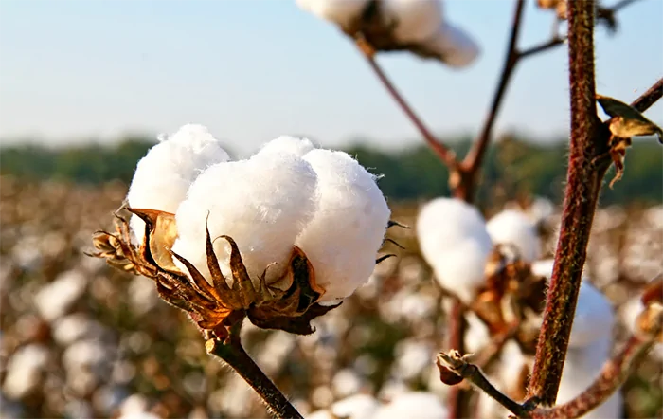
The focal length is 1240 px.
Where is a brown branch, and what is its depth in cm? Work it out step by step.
Pixel: (407, 109)
Endpoints: (356, 40), (454, 167)
Size in pixels = sqrt((454 - 356)^2 + (167 - 40)^2) = 160 px
True size ≈ 6.0 cm
Distance = focal length * true size / size in pixels = 1240 * 6.0 / 160 = 46.5 cm
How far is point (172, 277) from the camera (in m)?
0.25
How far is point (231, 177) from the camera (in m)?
0.24
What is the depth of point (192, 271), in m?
0.24
